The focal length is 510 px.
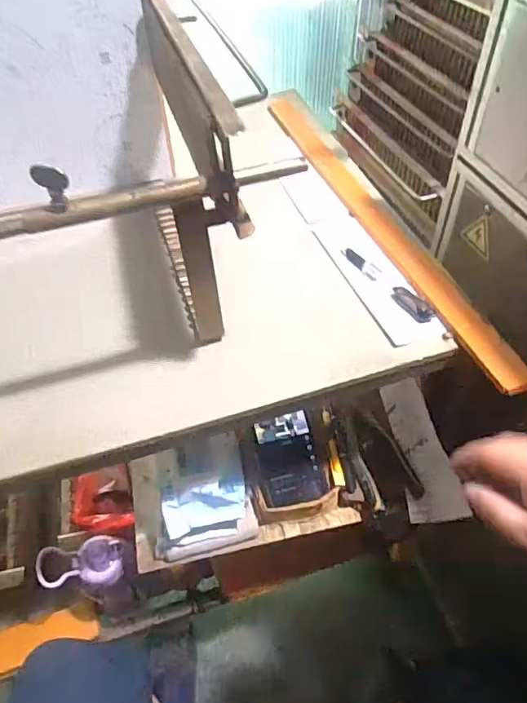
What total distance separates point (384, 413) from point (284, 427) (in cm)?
15.5

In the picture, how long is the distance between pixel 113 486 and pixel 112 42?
0.657m

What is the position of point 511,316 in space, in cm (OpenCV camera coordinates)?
(27.4, -3.9, 57.0)

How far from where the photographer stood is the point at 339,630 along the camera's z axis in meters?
1.054

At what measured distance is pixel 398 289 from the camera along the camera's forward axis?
542 millimetres

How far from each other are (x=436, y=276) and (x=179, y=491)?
374 mm

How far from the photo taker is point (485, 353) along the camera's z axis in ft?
1.562

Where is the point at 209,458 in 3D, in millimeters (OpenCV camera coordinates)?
(-65, 129, 607)

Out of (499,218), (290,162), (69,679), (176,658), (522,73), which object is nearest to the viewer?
(290,162)

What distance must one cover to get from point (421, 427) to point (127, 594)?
1.866 feet

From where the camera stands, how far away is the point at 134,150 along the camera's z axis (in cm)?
66.4

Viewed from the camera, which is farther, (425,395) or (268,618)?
(268,618)

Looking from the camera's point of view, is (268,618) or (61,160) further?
(268,618)

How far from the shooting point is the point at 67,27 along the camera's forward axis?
0.563 metres

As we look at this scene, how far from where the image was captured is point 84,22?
1.846 feet

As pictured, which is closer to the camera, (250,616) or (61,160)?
(61,160)

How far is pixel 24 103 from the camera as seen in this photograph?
603mm

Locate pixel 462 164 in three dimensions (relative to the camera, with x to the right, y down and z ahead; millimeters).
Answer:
(219, -207, 572)

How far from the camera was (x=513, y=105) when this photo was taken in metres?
0.478

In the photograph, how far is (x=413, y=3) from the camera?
0.854 metres

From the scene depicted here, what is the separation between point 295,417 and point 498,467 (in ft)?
1.083

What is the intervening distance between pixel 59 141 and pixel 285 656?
1.011 metres

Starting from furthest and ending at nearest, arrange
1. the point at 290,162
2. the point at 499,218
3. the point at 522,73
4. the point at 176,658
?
the point at 176,658 > the point at 499,218 > the point at 522,73 > the point at 290,162
